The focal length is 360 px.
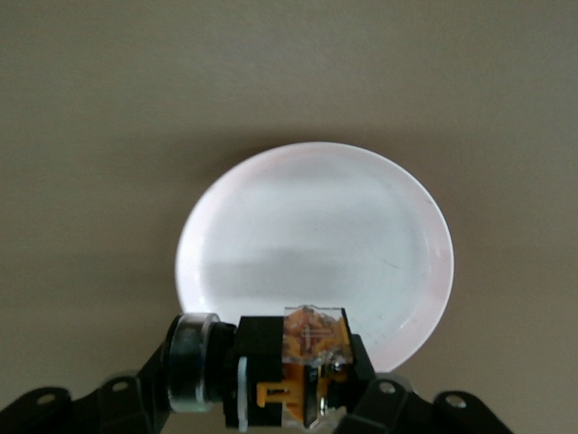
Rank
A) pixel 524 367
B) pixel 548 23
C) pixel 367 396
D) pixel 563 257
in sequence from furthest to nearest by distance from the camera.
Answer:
pixel 524 367 > pixel 563 257 > pixel 548 23 > pixel 367 396

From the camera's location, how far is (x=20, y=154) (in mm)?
229

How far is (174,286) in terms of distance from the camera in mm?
257

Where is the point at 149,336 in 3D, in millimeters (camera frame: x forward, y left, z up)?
(270, 106, -91)

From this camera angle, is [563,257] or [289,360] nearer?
[289,360]

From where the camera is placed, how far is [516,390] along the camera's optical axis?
0.28 metres

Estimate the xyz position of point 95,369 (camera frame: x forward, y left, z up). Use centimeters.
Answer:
(27.9, 15.3, -12.1)

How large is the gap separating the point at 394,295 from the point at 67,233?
0.23m

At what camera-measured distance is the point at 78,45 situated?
0.689ft

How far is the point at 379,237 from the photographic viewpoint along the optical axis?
9.55 inches

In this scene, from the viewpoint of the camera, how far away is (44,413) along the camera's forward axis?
98mm

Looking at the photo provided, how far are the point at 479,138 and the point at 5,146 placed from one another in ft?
0.99

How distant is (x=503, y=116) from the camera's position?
221mm

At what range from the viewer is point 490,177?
9.14 inches

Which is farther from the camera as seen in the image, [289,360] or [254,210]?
[254,210]

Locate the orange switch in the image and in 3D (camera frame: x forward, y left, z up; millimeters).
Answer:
(290, 371), at (112, -1, -49)

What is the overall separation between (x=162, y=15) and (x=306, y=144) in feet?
0.36

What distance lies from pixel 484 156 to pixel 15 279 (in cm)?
33.6
